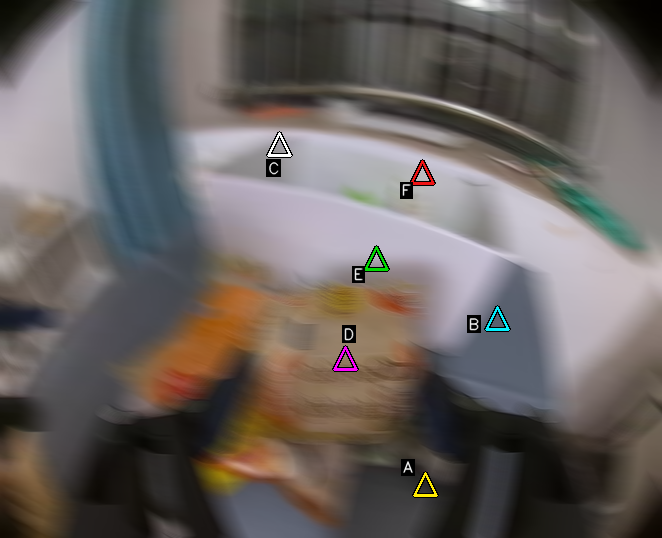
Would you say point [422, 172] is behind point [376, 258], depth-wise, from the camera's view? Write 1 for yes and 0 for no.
1

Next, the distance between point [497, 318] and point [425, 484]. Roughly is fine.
The distance is about 20 cm.

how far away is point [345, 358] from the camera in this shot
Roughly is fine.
Depth: 9 cm.

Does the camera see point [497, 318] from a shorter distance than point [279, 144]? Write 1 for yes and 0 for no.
1

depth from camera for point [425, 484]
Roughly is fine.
Depth: 13 cm.

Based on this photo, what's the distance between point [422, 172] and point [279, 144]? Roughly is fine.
Roughly 21 cm in a straight line.

